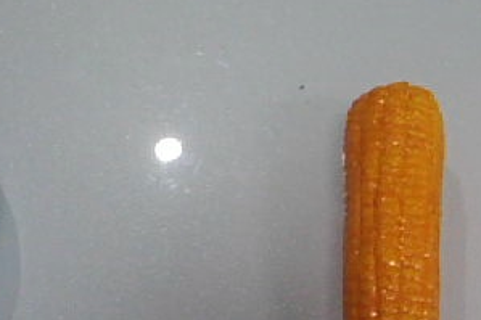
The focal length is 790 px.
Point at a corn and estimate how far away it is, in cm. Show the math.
Pixel: (393, 126)
Edge pixels: (345, 241), (438, 242)
Apparent size = √((438 − 345)² + (242 − 241)²) = 93 px
Physical size ≈ 3.7 cm
Distance from the camera = focal length × physical size / apparent size = 790 × 3.7 / 93 = 31.4 cm
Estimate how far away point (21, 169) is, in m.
0.372
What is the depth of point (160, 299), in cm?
34.3
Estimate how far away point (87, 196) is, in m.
0.365
